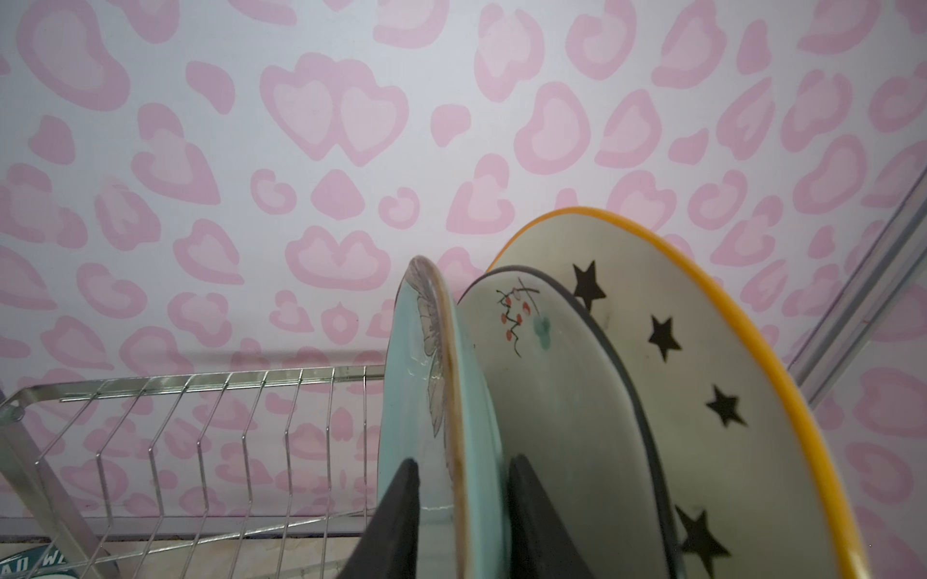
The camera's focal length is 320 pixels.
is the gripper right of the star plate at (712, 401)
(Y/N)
N
